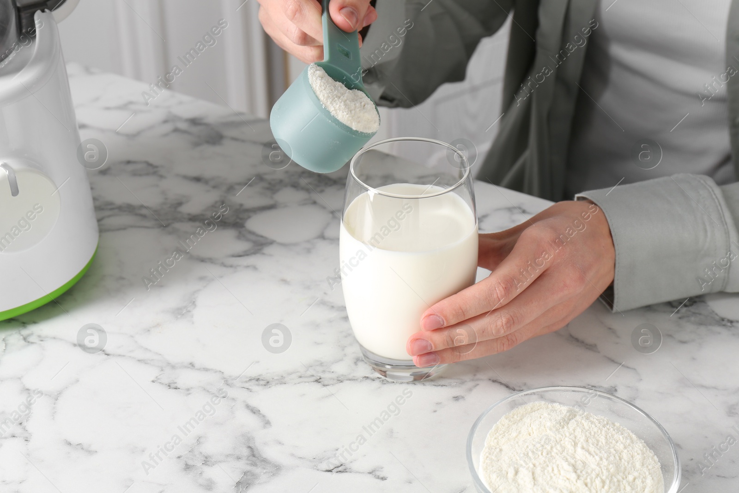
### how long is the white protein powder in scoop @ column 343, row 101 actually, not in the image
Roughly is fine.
I'd put the white protein powder in scoop @ column 343, row 101 at 0.05 m.

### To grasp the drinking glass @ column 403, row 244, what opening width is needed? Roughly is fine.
It's about 0.08 m across.

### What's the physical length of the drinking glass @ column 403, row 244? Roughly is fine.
I'd put the drinking glass @ column 403, row 244 at 0.14 m.

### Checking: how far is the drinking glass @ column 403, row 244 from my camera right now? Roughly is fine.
Its depth is about 0.54 m.

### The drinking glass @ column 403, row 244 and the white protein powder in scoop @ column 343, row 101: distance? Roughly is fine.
It comes to 0.09 m.

